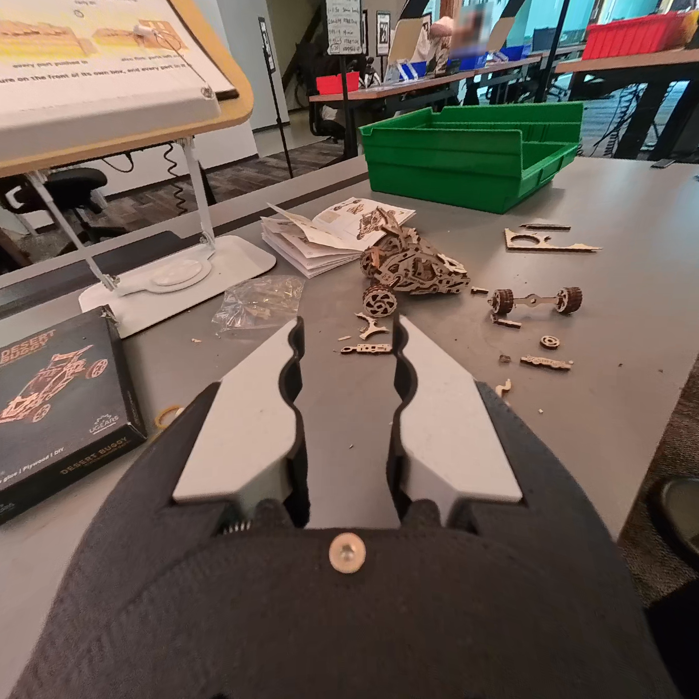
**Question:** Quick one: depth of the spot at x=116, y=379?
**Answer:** The spot at x=116, y=379 sits about 229 mm away.

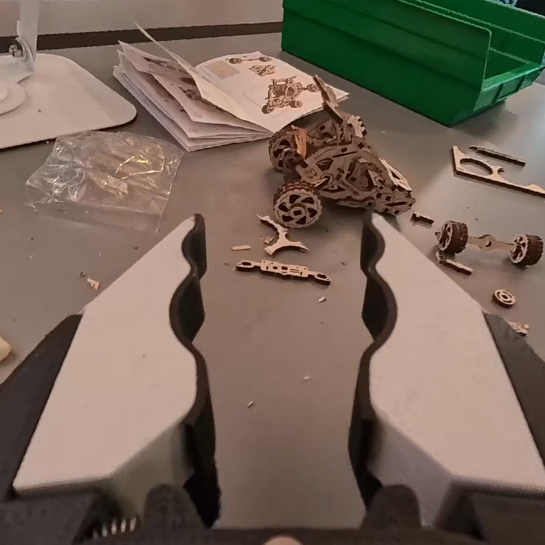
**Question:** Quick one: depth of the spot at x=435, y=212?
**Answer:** The spot at x=435, y=212 sits about 342 mm away.

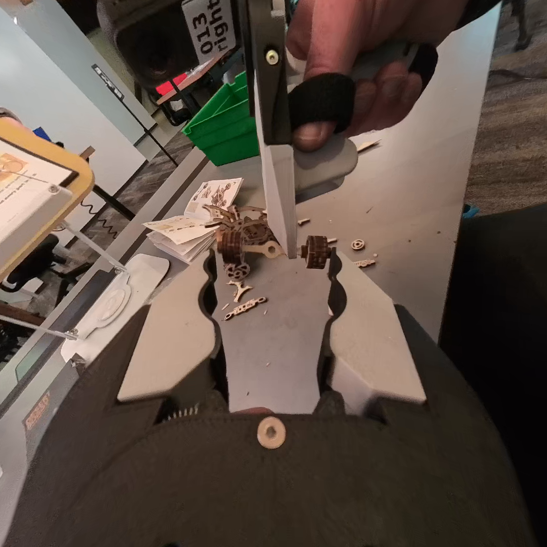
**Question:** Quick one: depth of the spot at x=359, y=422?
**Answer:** The spot at x=359, y=422 sits about 51 mm away.

